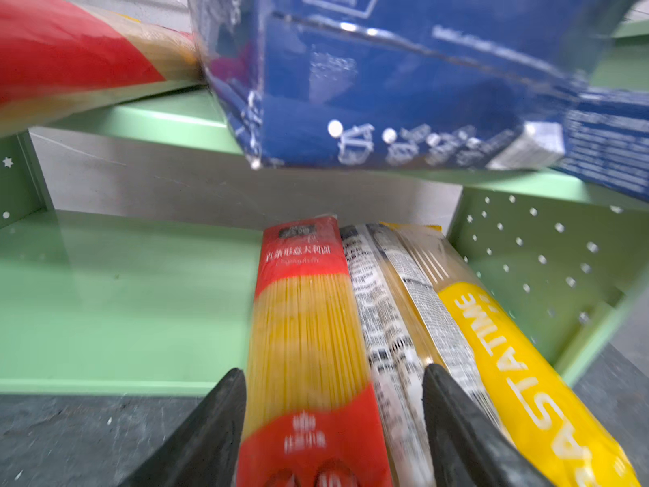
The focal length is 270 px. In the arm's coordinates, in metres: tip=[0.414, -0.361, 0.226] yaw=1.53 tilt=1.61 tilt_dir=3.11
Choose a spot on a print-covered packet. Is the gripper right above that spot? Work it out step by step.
Print-covered packet: pixel (384, 337)
Where the gripper would land: (333, 388)
Error right in the image ≈ 0.047 m
Error up in the image ≈ 0.081 m
Image right, in the arm's axes = (cos(yaw), sin(yaw)) = (cos(1.53), sin(1.53)) = (0.041, 0.999)
Image up, in the arm's axes = (-sin(yaw), cos(yaw)) = (-0.999, 0.041)
Move = error right * image right + error up * image up = 0.047 * (0.041, 0.999) + 0.081 * (-0.999, 0.041) = (-0.079, 0.050) m
New position = tip + move = (0.414, -0.361) + (-0.079, 0.050) = (0.335, -0.311) m
Distance to move = sqrt((-0.079)^2 + 0.050^2) = 0.093 m
Lined up (within 0.02 m)? 0.093 >= 0.02, so no
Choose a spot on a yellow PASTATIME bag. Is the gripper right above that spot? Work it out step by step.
Yellow PASTATIME bag: pixel (515, 380)
Where the gripper would land: (333, 388)
Error right in the image ≈ 0.121 m
Error up in the image ≈ 0.051 m
Image right, in the arm's axes = (cos(yaw), sin(yaw)) = (cos(1.53), sin(1.53)) = (0.041, 0.999)
Image up, in the arm's axes = (-sin(yaw), cos(yaw)) = (-0.999, 0.041)
Move = error right * image right + error up * image up = 0.121 * (0.041, 0.999) + 0.051 * (-0.999, 0.041) = (-0.046, 0.123) m
New position = tip + move = (0.414, -0.361) + (-0.046, 0.123) = (0.368, -0.238) m
Distance to move = sqrt((-0.046)^2 + 0.123^2) = 0.131 m
Lined up (within 0.02 m)? 0.131 >= 0.02, so no
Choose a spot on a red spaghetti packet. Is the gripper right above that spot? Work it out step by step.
Red spaghetti packet: pixel (308, 337)
Where the gripper would land: (333, 388)
Error right in the image ≈ -0.007 m
Error up in the image ≈ 0.071 m
Image right, in the arm's axes = (cos(yaw), sin(yaw)) = (cos(1.53), sin(1.53)) = (0.041, 0.999)
Image up, in the arm's axes = (-sin(yaw), cos(yaw)) = (-0.999, 0.041)
Move = error right * image right + error up * image up = -0.007 * (0.041, 0.999) + 0.071 * (-0.999, 0.041) = (-0.071, -0.004) m
New position = tip + move = (0.414, -0.361) + (-0.071, -0.004) = (0.343, -0.365) m
Distance to move = sqrt((-0.071)^2 + (-0.004)^2) = 0.071 m
Lined up (within 0.02 m)? 0.071 >= 0.02, so no
